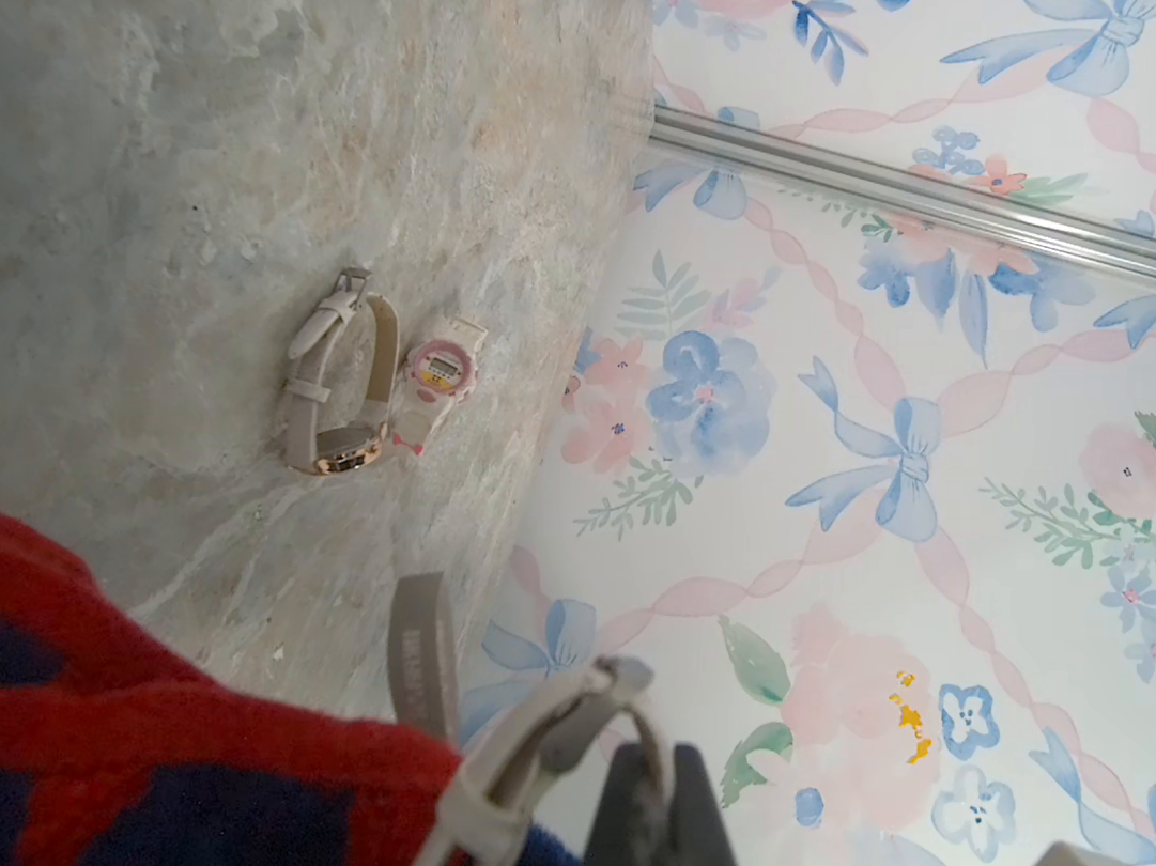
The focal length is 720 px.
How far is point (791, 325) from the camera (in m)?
0.77
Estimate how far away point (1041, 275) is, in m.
0.79
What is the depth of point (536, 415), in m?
0.61
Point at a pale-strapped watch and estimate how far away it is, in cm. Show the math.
Position in the image: (335, 450)
Edges: (332, 472), (351, 270)
Size in the image = √((351 − 332)² + (472 − 270)²) = 203 px
Real size ≈ 6.9 cm
Depth = focal length × real size / size in the image = 720 × 6.9 / 203 = 24.5 cm
